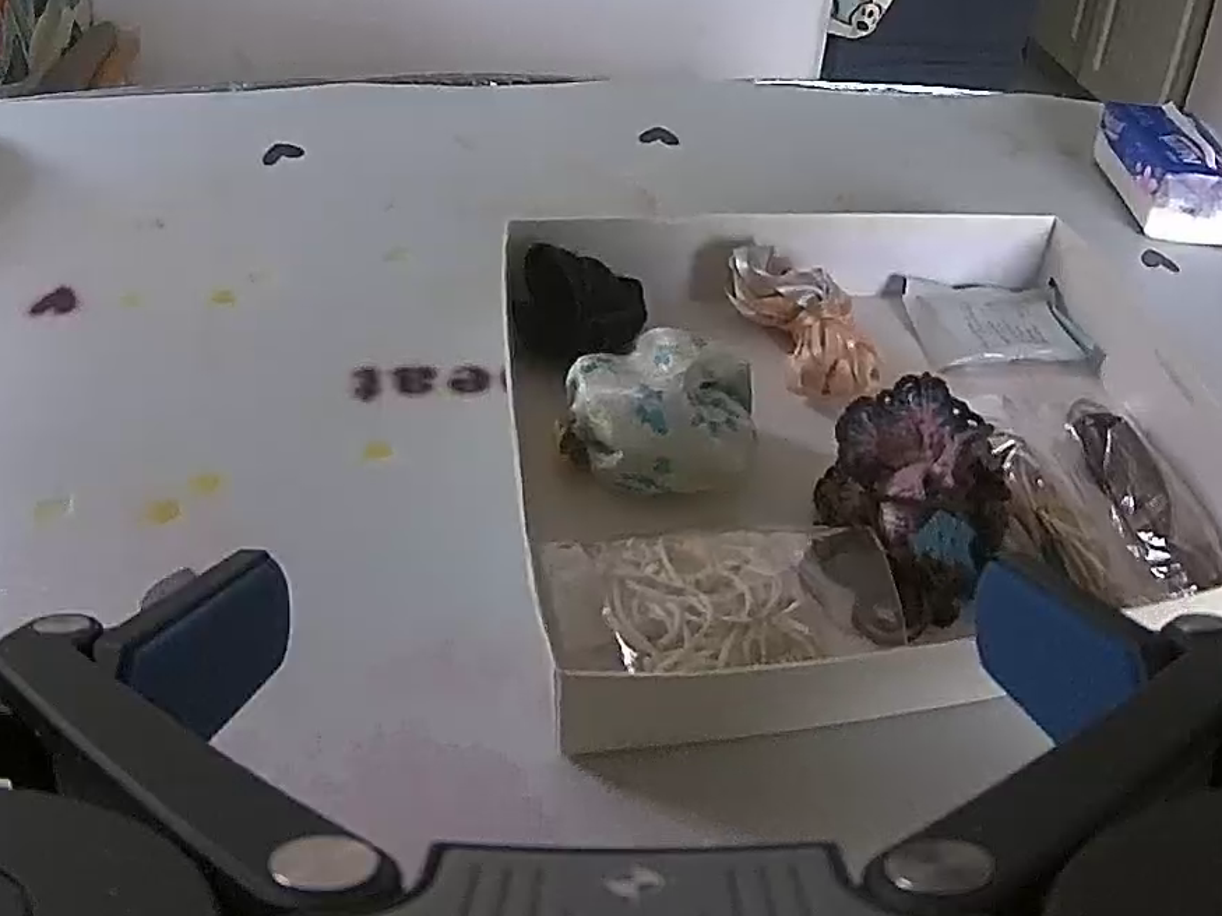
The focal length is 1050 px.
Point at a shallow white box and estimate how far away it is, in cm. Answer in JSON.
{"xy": [775, 232], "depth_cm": 54.4}
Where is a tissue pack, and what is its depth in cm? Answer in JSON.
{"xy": [1173, 166], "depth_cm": 63.4}
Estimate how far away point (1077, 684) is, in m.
0.10
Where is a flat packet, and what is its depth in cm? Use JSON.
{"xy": [999, 327], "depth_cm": 55.0}
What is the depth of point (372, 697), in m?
0.35
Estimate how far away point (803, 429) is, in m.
0.48
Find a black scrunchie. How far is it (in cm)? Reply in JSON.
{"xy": [580, 295], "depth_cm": 49.6}
